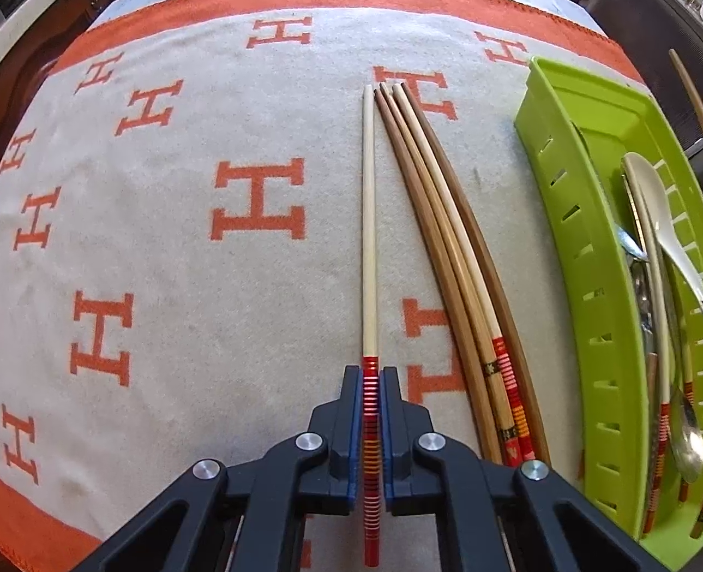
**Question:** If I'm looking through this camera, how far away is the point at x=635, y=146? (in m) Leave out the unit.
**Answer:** 0.162

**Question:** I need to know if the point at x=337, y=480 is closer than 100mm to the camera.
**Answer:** yes

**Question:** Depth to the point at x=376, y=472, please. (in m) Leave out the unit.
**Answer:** 0.112

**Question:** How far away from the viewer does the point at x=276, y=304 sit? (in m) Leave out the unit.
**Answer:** 0.140

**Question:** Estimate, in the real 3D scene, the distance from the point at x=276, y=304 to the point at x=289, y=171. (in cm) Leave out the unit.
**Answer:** 6.6

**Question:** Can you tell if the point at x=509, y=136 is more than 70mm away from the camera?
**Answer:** yes

